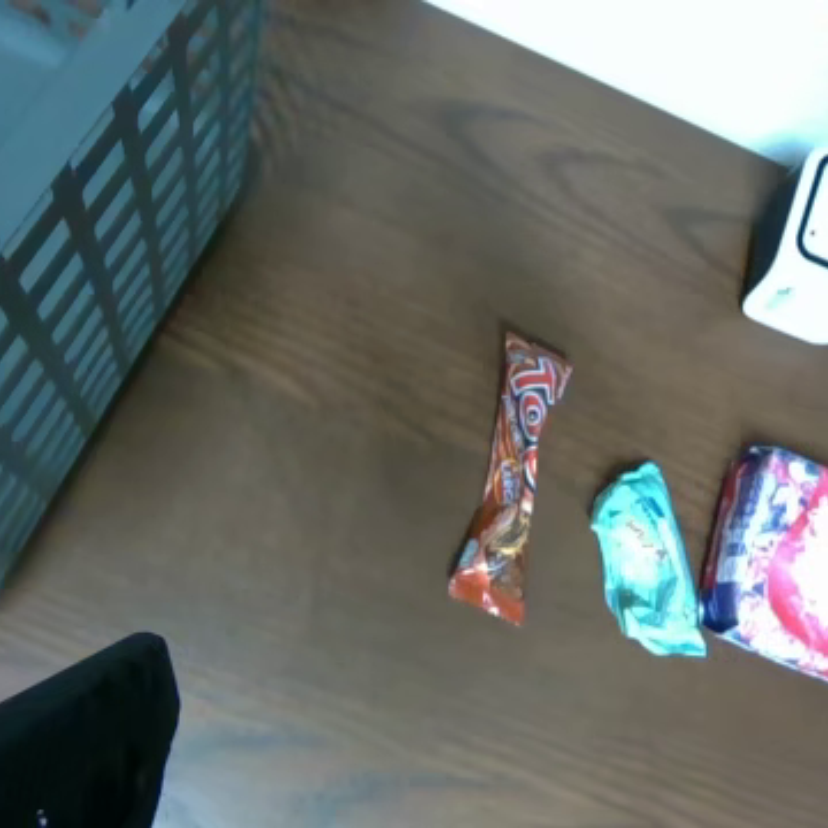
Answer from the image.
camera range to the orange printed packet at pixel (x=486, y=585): 44.3 cm.
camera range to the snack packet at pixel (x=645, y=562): 46.4 cm.
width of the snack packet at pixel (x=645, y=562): 5.2 cm.
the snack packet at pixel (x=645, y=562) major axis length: 11.2 cm.
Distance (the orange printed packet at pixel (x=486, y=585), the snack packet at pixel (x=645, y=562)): 10.0 cm.
